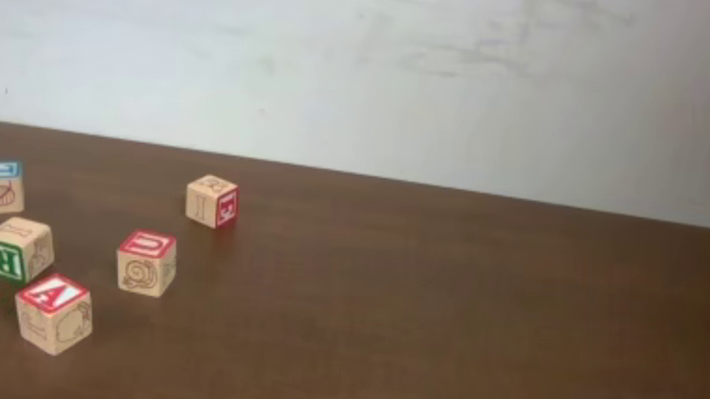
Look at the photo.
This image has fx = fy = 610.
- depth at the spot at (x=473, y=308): 45.0 centimeters
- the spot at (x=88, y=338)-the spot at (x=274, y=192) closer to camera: the spot at (x=88, y=338)
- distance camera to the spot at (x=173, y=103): 60.8 centimeters
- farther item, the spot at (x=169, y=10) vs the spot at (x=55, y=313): the spot at (x=169, y=10)
